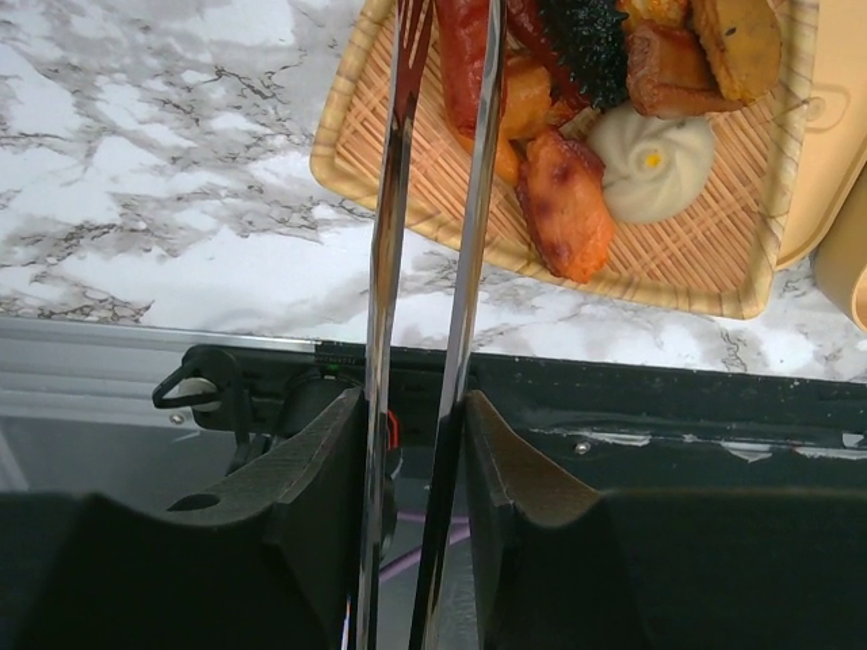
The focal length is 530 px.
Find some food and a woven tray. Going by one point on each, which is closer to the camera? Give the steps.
Food: at (657, 161), depth: about 23.4 cm
Woven tray: at (706, 260), depth: about 26.5 cm
Depths: 23.4 < 26.5
Closer: food
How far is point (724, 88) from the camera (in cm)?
21.3
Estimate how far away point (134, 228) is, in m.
0.307
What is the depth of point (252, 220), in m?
0.304
